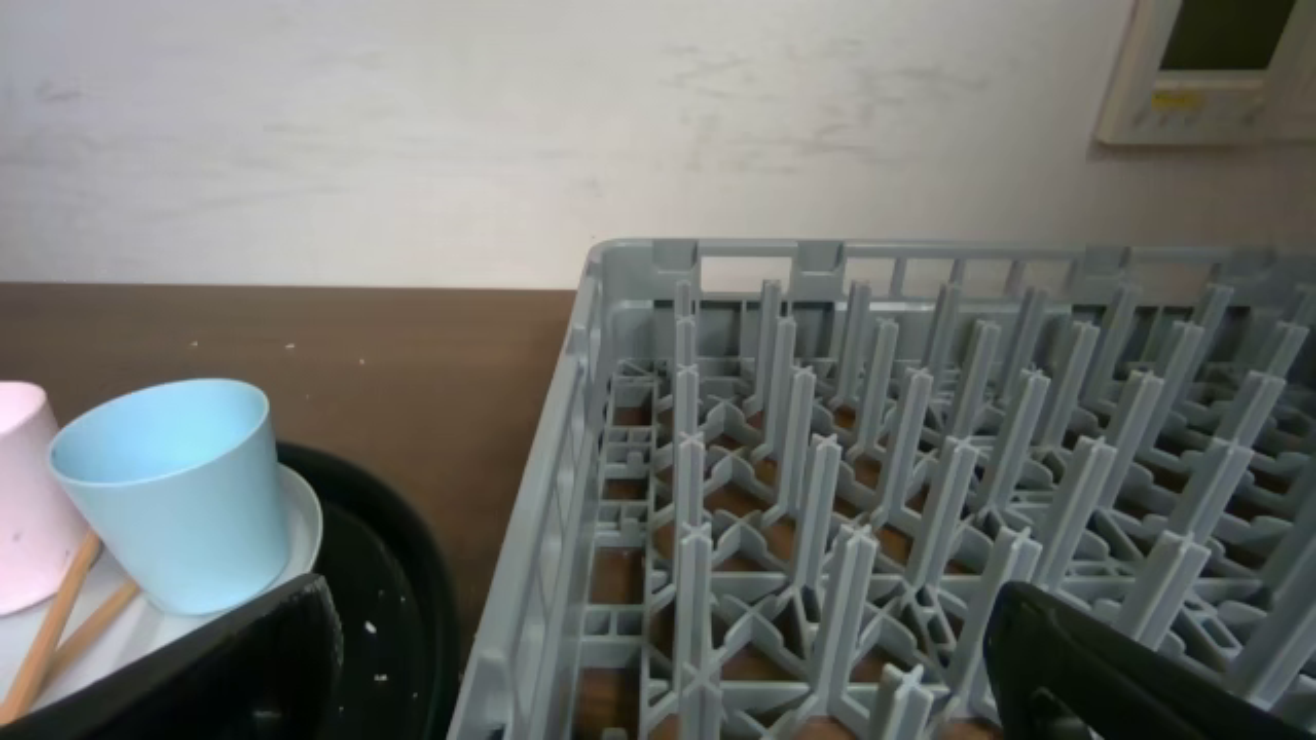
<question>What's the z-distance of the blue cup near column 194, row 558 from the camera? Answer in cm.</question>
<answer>27.0 cm</answer>
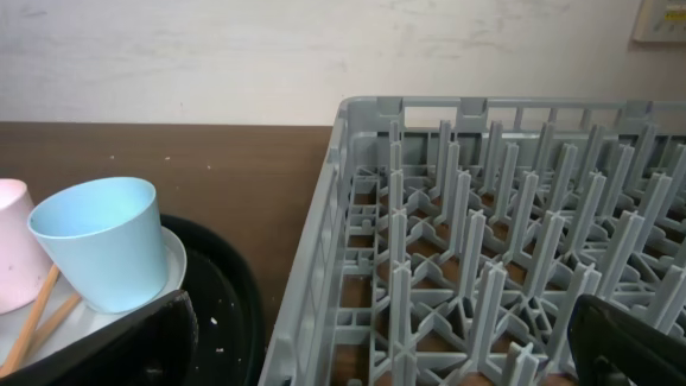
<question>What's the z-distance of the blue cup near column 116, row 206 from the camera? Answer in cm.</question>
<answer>30.4 cm</answer>
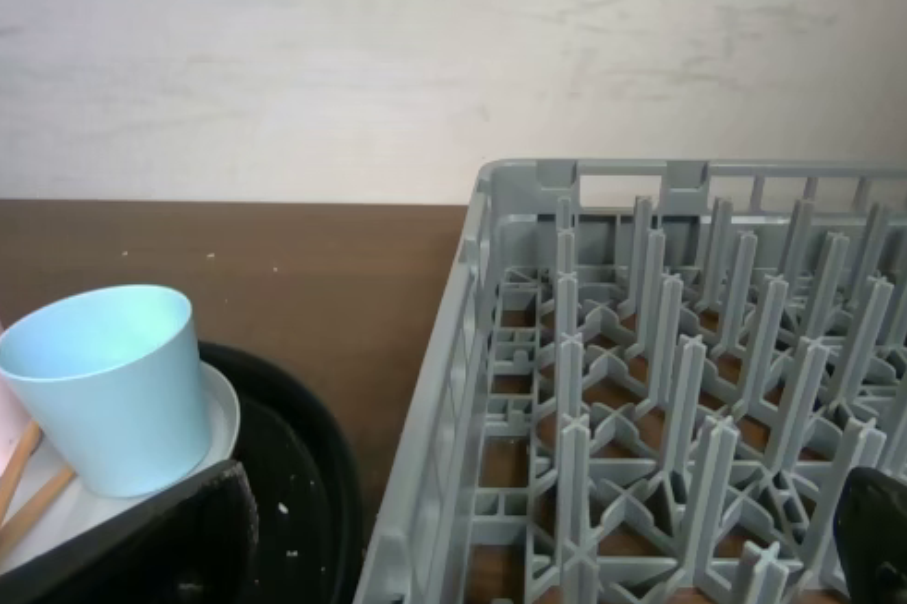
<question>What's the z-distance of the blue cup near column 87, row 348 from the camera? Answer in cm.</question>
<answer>29.5 cm</answer>
